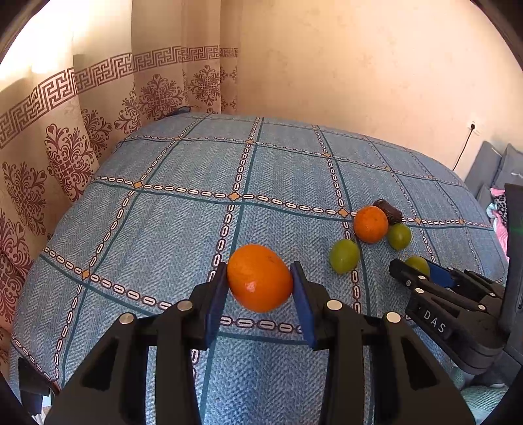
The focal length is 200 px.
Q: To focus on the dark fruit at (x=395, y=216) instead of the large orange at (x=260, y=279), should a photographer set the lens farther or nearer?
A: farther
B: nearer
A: A
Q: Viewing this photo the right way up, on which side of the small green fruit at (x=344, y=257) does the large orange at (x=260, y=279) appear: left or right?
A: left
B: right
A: A
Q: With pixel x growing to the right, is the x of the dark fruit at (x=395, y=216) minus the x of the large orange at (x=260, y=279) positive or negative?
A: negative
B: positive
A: B
